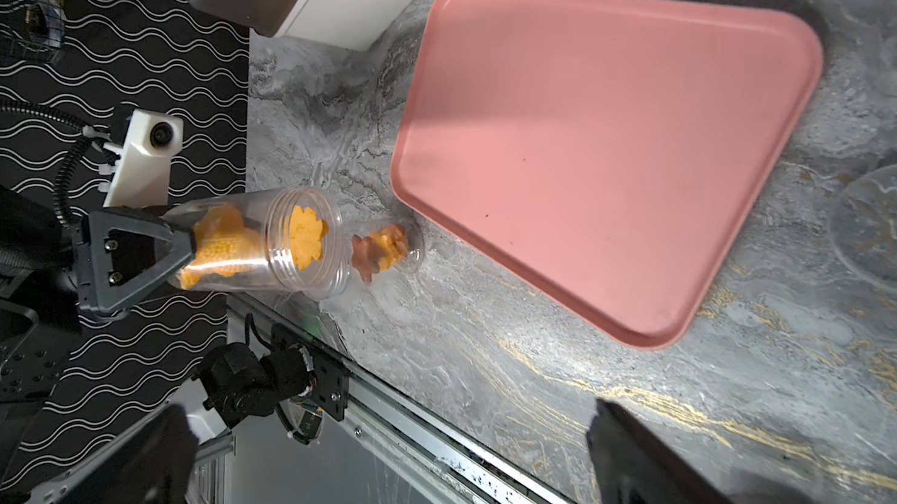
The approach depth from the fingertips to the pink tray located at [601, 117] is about 24.8 cm.
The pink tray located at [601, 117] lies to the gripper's right.
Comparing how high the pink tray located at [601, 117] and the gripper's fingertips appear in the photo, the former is higher.
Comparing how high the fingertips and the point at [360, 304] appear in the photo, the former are lower.
